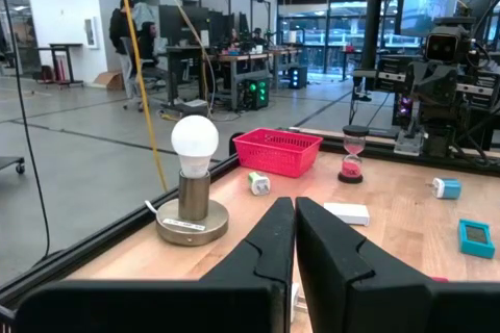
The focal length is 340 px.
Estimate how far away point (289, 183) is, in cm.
61.1
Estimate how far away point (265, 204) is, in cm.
53.5
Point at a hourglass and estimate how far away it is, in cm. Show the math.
Pixel: (355, 131)
Endpoints: (350, 183), (356, 125)
Apparent size = √((356 − 350)² + (183 − 125)²) = 58 px
Actual size ≈ 10.6 cm
Distance from the camera = focal length × actual size ÷ apparent size = 340 × 10.6 ÷ 58 = 62.1 cm
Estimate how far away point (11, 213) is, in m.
2.116
